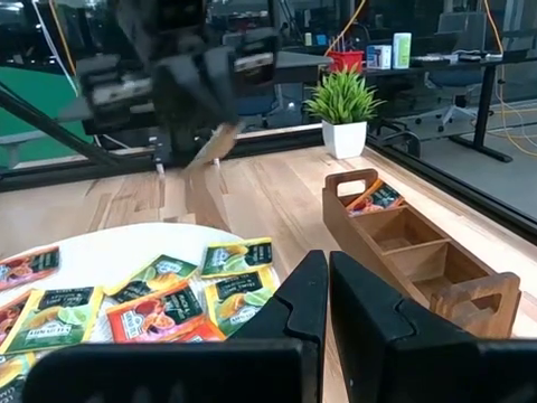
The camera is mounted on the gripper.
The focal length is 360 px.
**If you want to line up with the tea packet at x=232, y=258, is it a left or a right move?**
Easy: left.

**Measure the sideways offset of the reddish packet at x=28, y=268 from the jaws. In centimetres, please.**
Approximately 31.4 cm to the left.

**What's the tool-frame vertical offset between the gripper's line and the reddish packet at x=28, y=268? In centimetres, please.**
About 15.5 cm down.

**Measure the sideways offset of the wooden tray at x=392, y=239 from the jaws. In centimetres, please.**
My estimate is 9.6 cm to the right.

**If the end effector travels 17 cm straight along where it's pointed, does it stop short of the reddish packet at x=28, y=268?**
Yes

**How much more forward travel do the fingers need to be level with the wooden tray at x=392, y=239? In centimetres, please.**
Still 27.4 cm.

